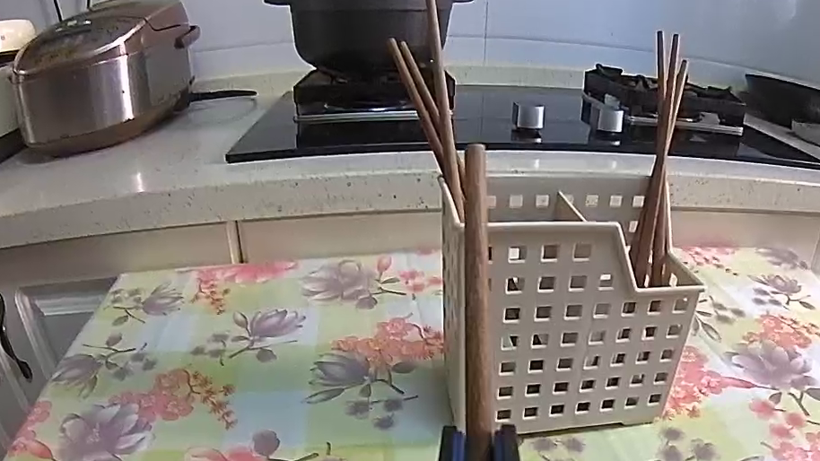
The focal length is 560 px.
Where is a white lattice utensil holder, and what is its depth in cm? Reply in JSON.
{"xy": [583, 347], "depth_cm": 31.3}
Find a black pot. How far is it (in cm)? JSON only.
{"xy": [344, 20], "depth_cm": 62.1}
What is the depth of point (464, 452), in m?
0.114
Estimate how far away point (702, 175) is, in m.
0.567
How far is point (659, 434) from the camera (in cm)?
35.3
